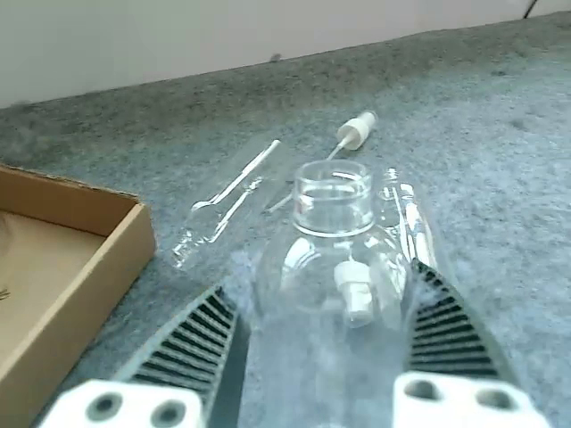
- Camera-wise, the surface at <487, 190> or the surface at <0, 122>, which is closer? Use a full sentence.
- Measured from the camera, the closer of the surface at <487, 190> and the surface at <0, 122> is the surface at <487, 190>.
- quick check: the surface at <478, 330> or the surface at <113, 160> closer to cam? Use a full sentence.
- In this photo, of the surface at <478, 330> and the surface at <113, 160>, the one closer to the camera is the surface at <478, 330>.
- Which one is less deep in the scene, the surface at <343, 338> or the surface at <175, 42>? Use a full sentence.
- Of the surface at <343, 338> and the surface at <175, 42>, the shallower in depth is the surface at <343, 338>.
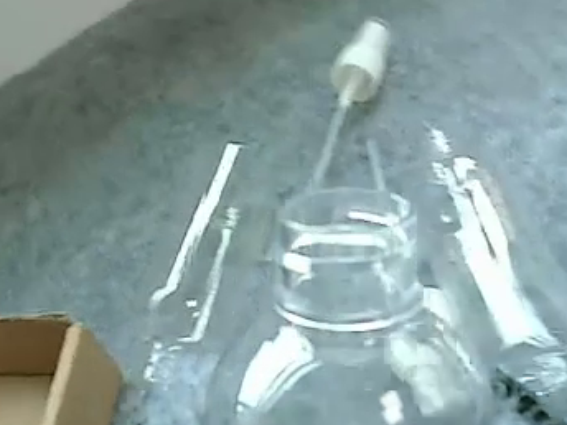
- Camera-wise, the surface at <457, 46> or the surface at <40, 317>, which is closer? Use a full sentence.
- Measured from the camera, the closer of the surface at <457, 46> and the surface at <40, 317> is the surface at <40, 317>.
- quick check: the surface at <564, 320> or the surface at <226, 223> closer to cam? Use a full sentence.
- In this photo, of the surface at <564, 320> and the surface at <226, 223>, the one closer to the camera is the surface at <564, 320>.
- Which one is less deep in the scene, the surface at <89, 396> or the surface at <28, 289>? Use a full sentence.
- Of the surface at <89, 396> and the surface at <28, 289>, the shallower in depth is the surface at <89, 396>.
